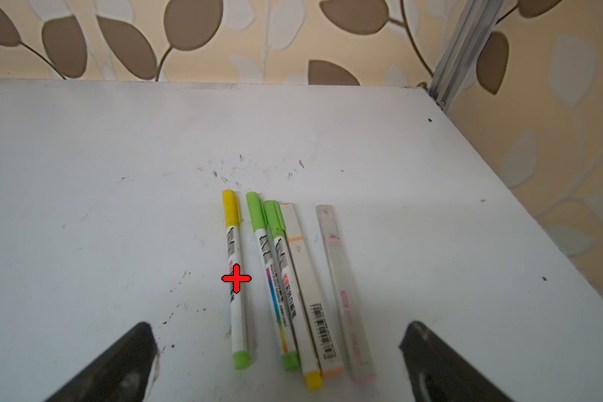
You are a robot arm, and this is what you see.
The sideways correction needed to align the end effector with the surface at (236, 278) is 0.030 m to the left.
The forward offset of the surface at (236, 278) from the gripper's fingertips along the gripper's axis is 0.082 m.
